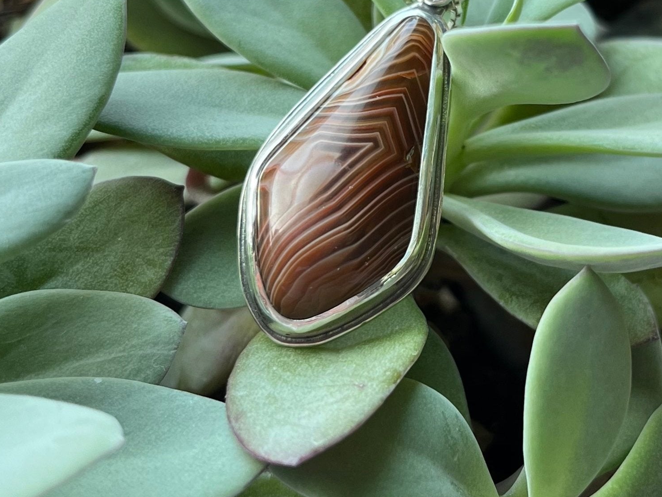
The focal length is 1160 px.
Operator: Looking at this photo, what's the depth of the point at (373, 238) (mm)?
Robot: 134
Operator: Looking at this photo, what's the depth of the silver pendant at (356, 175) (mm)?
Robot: 135
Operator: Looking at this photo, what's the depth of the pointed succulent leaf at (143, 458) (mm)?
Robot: 116
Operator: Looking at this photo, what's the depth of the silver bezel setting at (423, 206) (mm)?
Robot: 136
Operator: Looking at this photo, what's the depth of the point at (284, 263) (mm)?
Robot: 133
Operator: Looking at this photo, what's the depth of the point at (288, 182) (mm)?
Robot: 136
